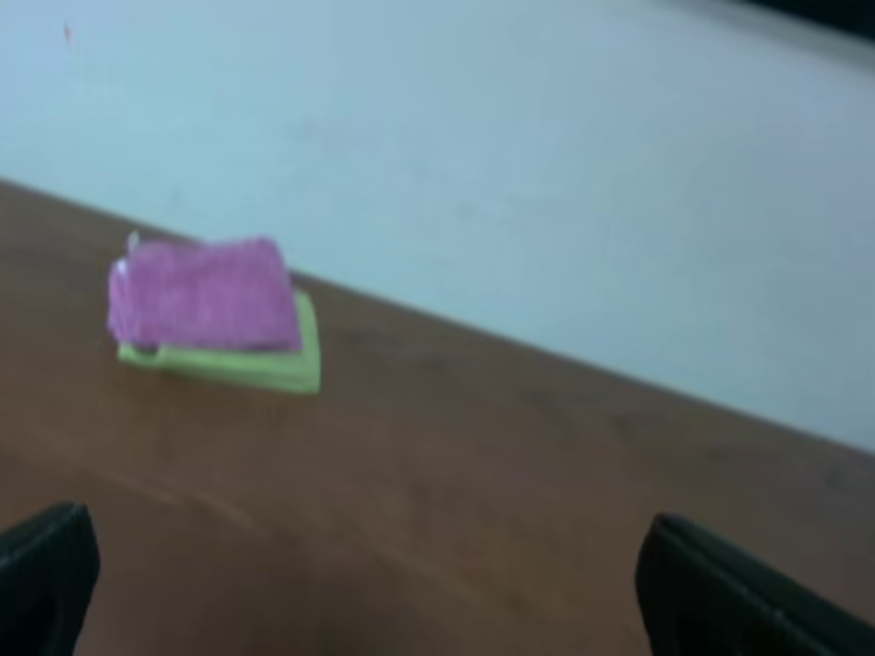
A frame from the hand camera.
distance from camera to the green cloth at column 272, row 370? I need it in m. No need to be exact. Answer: 0.50 m
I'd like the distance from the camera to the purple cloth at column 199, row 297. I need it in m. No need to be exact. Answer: 0.51 m
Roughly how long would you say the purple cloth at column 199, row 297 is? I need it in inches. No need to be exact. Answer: 6 in
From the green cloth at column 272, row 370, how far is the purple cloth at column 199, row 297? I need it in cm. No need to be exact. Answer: 9 cm
